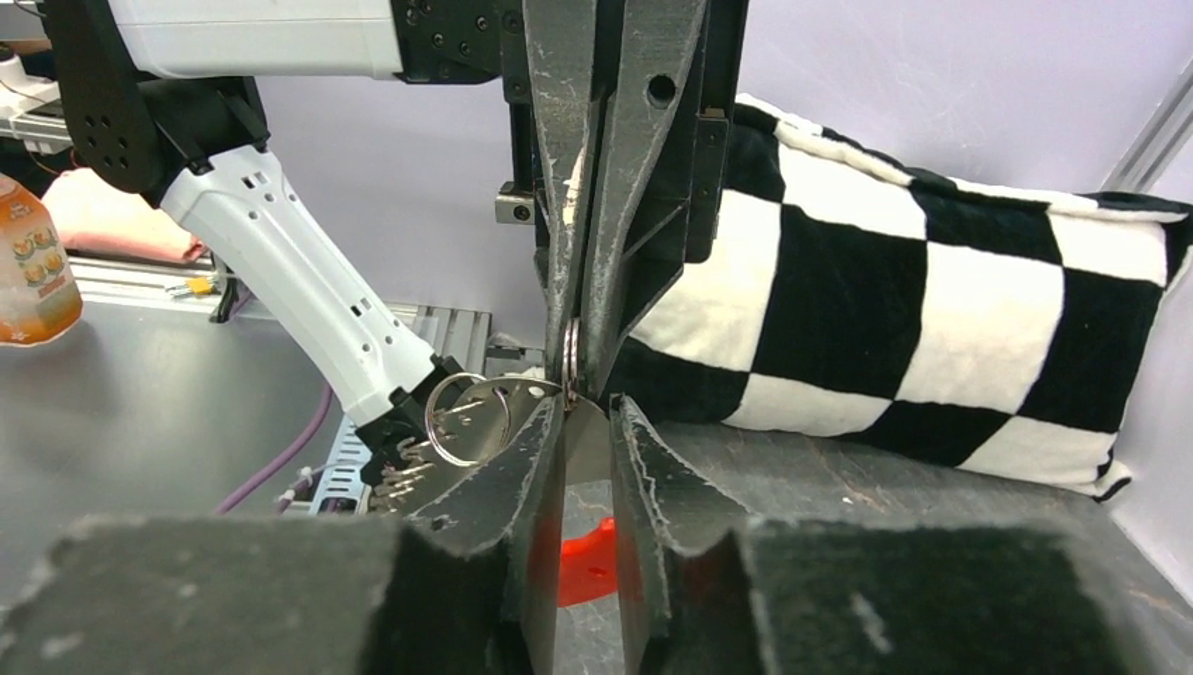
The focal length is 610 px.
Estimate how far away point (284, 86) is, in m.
0.600
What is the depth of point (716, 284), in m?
0.550
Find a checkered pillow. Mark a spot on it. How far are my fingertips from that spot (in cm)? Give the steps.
Where the fingertips would meet: pixel (587, 408), depth: about 15.0 cm
Checkered pillow: pixel (913, 312), depth: about 55.8 cm
Forward = object depth - fingertip depth = 55.8 - 15.0 = 40.8 cm
Right of the fingertips: about 29.7 cm
Down from the fingertips: about -4.1 cm
Distance = sqrt(forward^2 + right^2 + down^2) = sqrt(40.8^2 + 29.7^2 + (-4.1)^2) = 50.6 cm
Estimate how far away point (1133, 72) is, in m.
0.642
